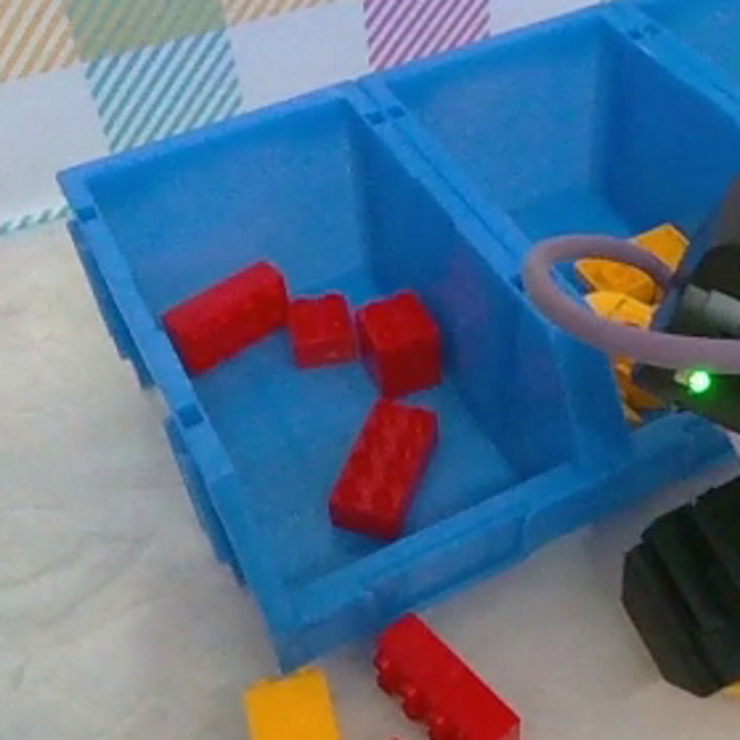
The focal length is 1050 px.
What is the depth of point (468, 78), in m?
0.540
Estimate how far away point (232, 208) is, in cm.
52.0
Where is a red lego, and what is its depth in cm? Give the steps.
Location: (441, 690)
Edge pixels: (422, 721), (473, 671)
Span in the image = √((473 − 422)² + (721 − 671)²) = 71 px
Real span ≈ 2.7 cm
Depth = focal length × real span / span in the image = 1050 × 2.7 / 71 = 39.9 cm
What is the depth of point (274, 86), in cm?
66.7
